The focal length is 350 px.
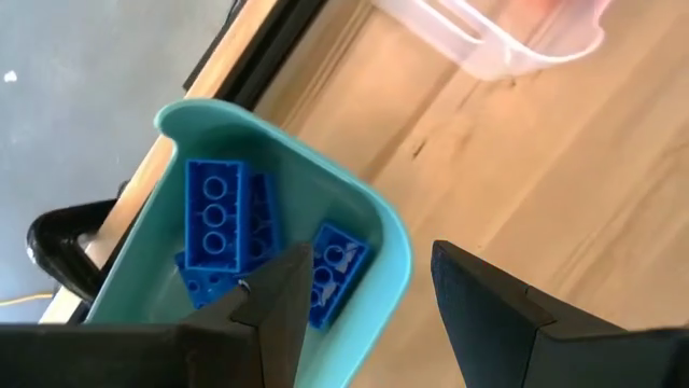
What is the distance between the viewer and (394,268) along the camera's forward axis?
0.597ft

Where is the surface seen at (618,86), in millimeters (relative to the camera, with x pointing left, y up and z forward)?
(-174, 71, 220)

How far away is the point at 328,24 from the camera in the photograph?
231 mm

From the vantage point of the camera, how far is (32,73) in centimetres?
113.8

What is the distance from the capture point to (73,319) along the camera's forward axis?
0.799ft

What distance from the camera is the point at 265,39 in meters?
0.217

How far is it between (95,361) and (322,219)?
0.671 feet

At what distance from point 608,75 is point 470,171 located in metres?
0.105

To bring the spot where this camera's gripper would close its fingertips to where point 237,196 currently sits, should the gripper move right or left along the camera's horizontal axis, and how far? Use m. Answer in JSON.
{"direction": "left", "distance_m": 0.074}

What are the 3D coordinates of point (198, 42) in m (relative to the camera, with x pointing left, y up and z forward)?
(0.465, 0.485, 1.087)

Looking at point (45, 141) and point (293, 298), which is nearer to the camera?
point (293, 298)

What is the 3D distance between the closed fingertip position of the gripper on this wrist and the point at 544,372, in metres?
0.057

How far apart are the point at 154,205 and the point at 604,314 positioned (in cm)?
29.9

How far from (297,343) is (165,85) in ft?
4.070

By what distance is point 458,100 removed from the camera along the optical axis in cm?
22.9

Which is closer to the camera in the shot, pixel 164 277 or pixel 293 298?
pixel 293 298

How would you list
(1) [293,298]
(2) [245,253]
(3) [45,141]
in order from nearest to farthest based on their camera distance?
(1) [293,298] → (2) [245,253] → (3) [45,141]

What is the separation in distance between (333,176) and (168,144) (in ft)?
0.393

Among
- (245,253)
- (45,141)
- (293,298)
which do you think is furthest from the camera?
(45,141)

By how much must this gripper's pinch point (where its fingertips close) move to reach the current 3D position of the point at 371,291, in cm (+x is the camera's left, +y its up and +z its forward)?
(-0.4, -3.5, 9.2)

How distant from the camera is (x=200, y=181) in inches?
7.92

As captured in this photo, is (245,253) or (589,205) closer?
(245,253)

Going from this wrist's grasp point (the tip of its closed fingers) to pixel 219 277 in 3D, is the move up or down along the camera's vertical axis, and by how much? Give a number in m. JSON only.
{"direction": "down", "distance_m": 0.033}

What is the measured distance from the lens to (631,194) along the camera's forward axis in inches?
8.89

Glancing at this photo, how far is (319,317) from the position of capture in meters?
0.229

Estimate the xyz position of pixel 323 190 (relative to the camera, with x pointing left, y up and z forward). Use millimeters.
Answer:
(16, 5, 237)

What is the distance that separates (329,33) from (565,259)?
0.718ft
